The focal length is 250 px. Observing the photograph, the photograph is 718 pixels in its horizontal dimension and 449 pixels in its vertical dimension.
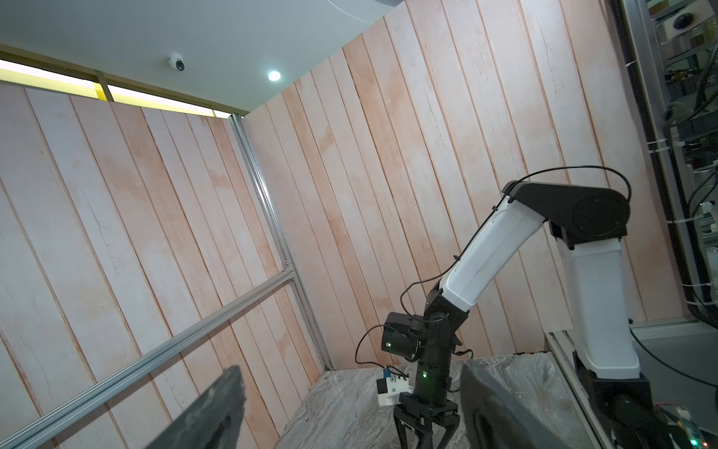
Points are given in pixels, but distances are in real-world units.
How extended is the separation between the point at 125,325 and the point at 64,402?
128 millimetres

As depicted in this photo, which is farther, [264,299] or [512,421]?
[264,299]

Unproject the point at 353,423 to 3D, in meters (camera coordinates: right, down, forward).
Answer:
(0.003, 0.466, 0.646)

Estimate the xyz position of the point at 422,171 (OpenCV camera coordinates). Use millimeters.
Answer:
(196, -154, 711)

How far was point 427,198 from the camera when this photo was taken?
71.9 cm

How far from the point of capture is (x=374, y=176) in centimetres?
76.4

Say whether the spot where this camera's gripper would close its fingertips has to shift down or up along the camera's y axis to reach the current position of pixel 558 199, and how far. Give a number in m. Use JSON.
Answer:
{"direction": "up", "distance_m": 0.089}

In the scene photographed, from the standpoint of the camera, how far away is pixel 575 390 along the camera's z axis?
1.638 feet

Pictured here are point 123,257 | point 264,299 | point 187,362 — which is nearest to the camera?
point 123,257

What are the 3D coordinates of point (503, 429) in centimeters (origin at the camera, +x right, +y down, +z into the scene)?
(4.1, 5.0, 6.8)

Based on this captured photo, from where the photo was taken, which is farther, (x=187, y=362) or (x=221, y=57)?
(x=221, y=57)

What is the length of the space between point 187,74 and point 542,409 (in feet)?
9.07

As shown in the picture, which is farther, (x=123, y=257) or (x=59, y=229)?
(x=123, y=257)

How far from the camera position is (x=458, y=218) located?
0.70 metres

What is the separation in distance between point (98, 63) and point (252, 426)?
2.37m

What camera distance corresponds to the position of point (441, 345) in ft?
1.38

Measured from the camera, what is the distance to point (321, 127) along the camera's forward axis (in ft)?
2.61

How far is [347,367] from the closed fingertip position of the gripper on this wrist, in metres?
0.93

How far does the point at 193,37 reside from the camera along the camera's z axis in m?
1.75

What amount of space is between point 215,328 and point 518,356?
0.78 meters

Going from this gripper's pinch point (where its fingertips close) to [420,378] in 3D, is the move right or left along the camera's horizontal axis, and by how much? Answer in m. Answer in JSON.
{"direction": "right", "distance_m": 0.115}

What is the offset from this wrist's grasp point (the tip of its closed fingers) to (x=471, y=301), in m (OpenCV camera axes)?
(0.191, 0.057, 0.309)

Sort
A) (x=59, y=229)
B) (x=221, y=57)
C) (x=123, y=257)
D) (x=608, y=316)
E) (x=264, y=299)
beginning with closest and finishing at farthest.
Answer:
(x=608, y=316) → (x=59, y=229) → (x=123, y=257) → (x=264, y=299) → (x=221, y=57)

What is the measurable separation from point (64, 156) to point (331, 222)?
0.62 meters

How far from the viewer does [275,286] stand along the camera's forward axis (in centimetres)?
84.5

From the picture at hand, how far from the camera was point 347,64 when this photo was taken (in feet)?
2.41

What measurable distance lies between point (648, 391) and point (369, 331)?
24.98 inches
